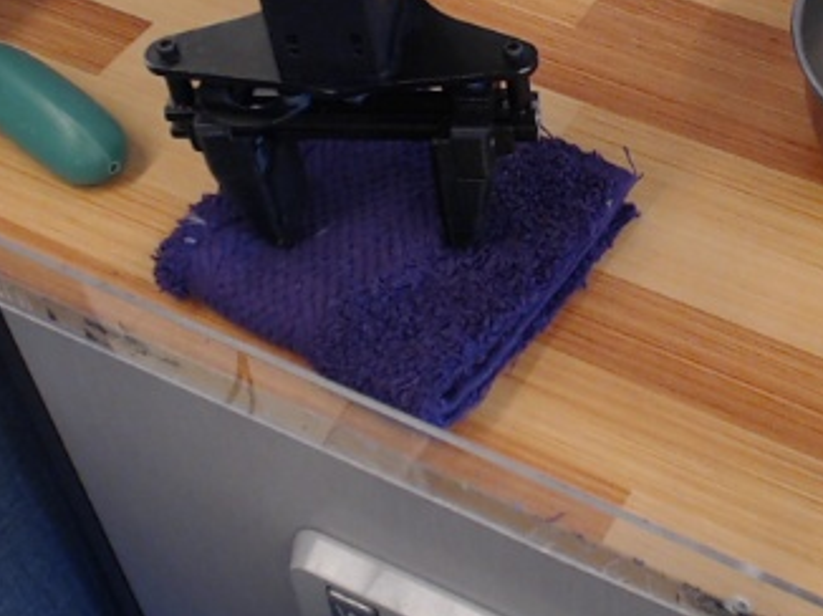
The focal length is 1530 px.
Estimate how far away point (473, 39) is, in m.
0.405
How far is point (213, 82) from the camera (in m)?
0.412
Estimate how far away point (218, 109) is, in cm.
40.9
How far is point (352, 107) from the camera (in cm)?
41.4
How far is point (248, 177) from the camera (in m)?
0.418
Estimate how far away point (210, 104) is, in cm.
41.0
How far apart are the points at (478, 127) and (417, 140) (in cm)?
2.3
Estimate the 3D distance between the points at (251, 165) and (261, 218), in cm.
2.3
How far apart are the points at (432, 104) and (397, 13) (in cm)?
2.7
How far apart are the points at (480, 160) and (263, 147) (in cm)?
6.3
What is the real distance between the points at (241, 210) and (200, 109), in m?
0.034
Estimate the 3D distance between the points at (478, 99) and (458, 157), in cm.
1.7
